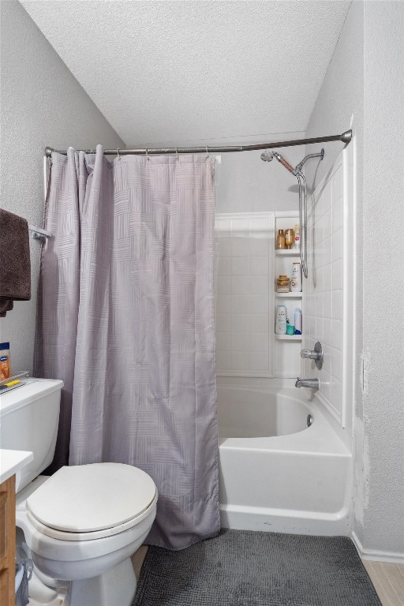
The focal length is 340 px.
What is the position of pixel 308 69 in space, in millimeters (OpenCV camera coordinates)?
(619, -1349, 1975)

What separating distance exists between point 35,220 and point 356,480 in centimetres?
196

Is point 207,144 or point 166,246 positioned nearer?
point 166,246

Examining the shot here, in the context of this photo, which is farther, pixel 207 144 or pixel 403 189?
pixel 207 144

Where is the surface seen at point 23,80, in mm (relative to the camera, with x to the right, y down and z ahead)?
(-831, -1033, 1587)

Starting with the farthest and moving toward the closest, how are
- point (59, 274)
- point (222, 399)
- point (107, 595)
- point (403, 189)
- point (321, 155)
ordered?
point (222, 399) → point (321, 155) → point (59, 274) → point (403, 189) → point (107, 595)

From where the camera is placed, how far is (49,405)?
1.46 meters

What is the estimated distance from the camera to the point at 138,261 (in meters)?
1.68

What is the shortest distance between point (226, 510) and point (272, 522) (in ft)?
0.74

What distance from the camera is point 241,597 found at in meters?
1.31

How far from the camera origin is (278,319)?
8.85ft

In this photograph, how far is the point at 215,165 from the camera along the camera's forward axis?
5.55ft

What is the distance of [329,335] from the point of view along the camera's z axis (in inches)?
75.7

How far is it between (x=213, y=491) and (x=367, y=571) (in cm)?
70

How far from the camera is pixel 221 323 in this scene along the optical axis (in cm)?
277

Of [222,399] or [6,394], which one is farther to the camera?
[222,399]

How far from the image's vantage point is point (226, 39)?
174 centimetres

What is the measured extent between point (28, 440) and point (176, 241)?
1056mm

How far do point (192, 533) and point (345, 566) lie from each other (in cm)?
67

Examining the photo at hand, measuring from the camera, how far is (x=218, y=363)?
2770 millimetres

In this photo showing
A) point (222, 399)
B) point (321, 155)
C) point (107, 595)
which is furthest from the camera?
point (222, 399)

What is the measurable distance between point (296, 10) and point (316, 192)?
3.17ft

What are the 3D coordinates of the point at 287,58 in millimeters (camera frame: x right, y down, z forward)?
(473, -1348, 1884)
